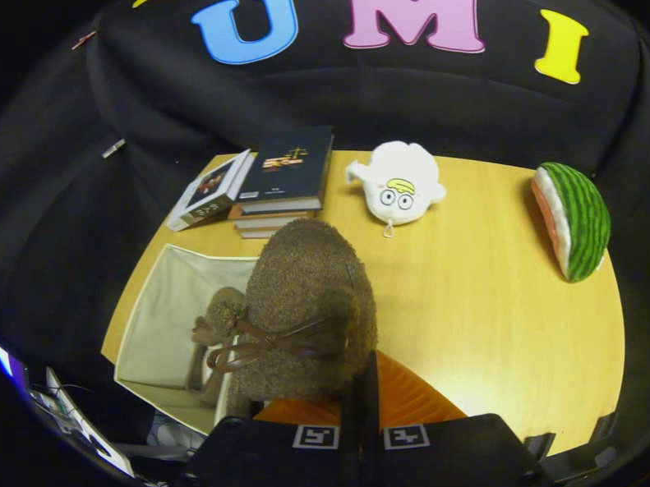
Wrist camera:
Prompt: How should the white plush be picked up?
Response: Gently squeeze its soft body and lift.

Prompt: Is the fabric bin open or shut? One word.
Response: Open

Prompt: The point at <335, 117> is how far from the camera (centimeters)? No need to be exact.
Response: 71 cm.

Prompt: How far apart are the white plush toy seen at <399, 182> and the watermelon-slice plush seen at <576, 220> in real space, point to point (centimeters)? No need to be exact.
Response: 34 cm.

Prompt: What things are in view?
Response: A table holds books, a white plush with a face, a watermelon-slice plush, a cream bin and a fuzzy brown item with a bow, with colorful letters on the dark backdrop behind.

